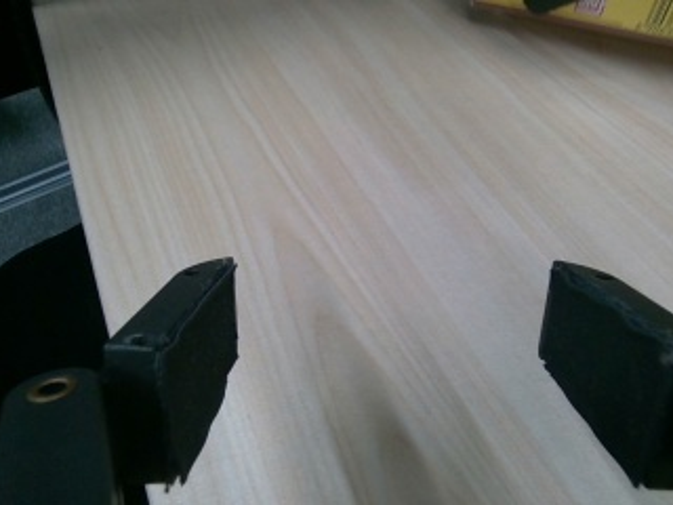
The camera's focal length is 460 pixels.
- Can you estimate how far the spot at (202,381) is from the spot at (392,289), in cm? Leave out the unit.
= 8.9
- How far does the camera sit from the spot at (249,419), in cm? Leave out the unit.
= 14.2
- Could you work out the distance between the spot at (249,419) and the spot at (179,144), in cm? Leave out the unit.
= 12.8
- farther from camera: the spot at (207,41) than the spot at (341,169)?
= yes
